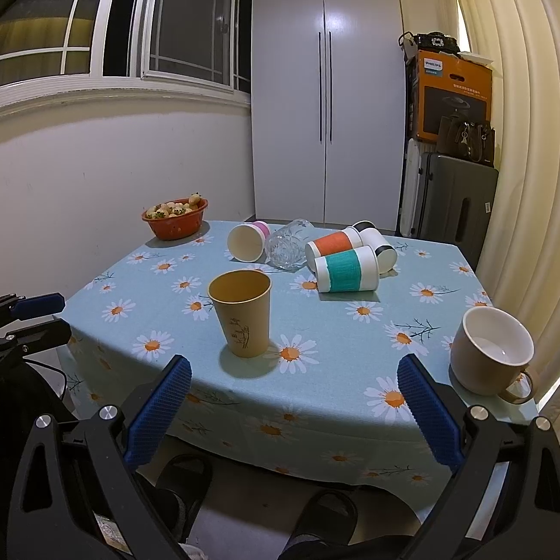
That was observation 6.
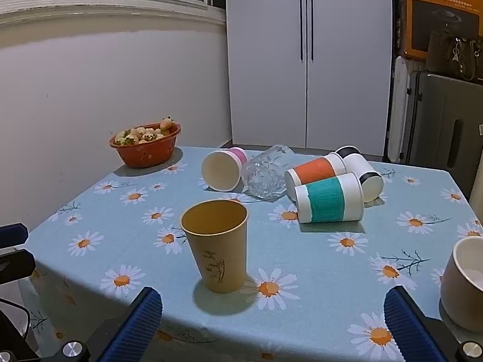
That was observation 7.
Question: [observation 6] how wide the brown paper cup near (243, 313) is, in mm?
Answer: around 57 mm

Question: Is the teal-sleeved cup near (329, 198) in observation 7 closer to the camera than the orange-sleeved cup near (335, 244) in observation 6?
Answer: yep

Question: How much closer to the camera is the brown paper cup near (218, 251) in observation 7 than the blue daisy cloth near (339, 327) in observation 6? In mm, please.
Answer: 78 mm

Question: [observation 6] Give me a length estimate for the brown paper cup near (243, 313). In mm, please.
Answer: around 101 mm

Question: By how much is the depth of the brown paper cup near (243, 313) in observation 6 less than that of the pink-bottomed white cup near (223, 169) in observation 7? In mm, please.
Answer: 240 mm

